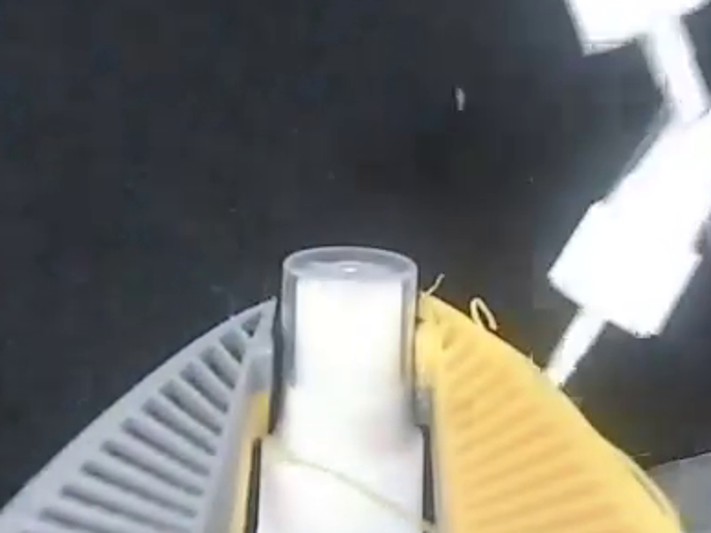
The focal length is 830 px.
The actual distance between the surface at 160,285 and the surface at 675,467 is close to 125 mm.
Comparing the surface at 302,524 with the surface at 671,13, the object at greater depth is the surface at 671,13.
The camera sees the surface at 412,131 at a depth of 161 mm.
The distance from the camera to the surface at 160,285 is 165 mm.
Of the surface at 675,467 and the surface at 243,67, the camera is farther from the surface at 675,467.
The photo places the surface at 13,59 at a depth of 145 mm.
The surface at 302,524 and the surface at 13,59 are 91 mm apart.
